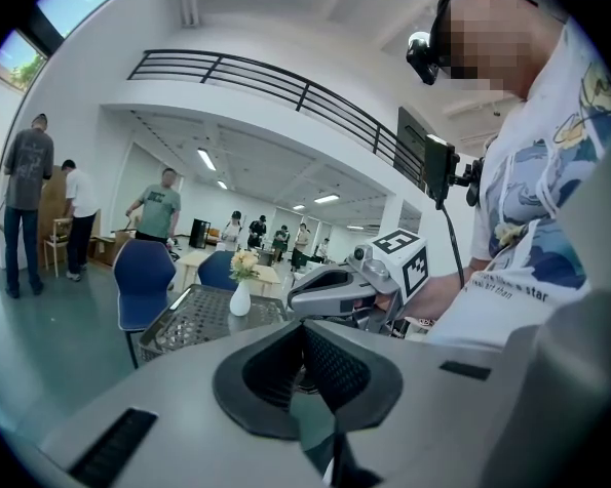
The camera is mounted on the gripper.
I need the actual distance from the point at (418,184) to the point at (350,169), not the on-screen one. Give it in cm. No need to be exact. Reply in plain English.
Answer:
The point at (418,184) and the point at (350,169) are 220 cm apart.
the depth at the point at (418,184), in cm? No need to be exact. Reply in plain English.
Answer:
The depth of the point at (418,184) is 318 cm.
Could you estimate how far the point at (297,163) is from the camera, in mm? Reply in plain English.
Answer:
Looking through the camera, the point at (297,163) is about 3086 mm away.
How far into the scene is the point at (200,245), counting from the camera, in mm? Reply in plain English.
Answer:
The point at (200,245) is at a depth of 4676 mm.
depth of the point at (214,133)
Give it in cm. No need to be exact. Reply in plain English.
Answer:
From where the picture was taken, the point at (214,133) is about 213 cm away.
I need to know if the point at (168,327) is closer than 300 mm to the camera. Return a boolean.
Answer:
false
